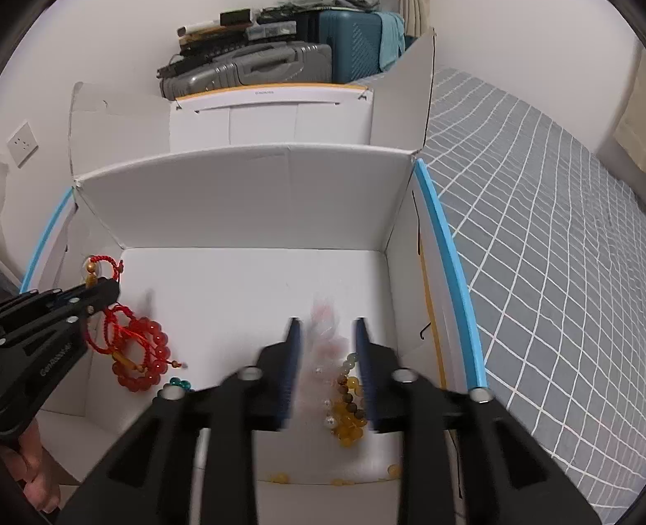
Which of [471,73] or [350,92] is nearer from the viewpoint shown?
[350,92]

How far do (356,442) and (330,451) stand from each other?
2.2cm

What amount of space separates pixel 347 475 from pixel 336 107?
457 mm

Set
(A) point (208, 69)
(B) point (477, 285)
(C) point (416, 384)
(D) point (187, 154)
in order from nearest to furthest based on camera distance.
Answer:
(C) point (416, 384) < (D) point (187, 154) < (B) point (477, 285) < (A) point (208, 69)

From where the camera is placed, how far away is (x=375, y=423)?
61mm

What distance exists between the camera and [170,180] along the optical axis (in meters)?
0.183

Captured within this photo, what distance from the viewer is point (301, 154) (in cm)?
17.1

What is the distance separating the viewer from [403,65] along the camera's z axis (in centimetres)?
19.9

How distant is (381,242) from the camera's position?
0.824 feet

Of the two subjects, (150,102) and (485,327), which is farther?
(150,102)

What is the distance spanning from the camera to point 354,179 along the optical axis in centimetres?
18.8

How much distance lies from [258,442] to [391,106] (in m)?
0.359

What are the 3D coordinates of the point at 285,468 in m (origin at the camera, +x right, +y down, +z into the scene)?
(-0.031, 0.162, 0.152)

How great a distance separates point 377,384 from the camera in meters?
0.073

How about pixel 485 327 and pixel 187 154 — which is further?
pixel 485 327

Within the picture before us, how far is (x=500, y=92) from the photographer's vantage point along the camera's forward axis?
2.002 feet

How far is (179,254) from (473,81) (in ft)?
3.453

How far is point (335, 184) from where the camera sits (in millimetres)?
193

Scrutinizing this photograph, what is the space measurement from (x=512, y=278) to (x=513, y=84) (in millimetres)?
915

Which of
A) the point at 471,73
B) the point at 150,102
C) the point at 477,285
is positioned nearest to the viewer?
the point at 477,285

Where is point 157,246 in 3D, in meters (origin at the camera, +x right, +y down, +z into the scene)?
(-0.198, -0.019, 0.259)

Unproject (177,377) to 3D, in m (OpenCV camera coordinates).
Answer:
(-0.132, 0.103, 0.187)

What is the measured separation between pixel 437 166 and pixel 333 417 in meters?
0.404
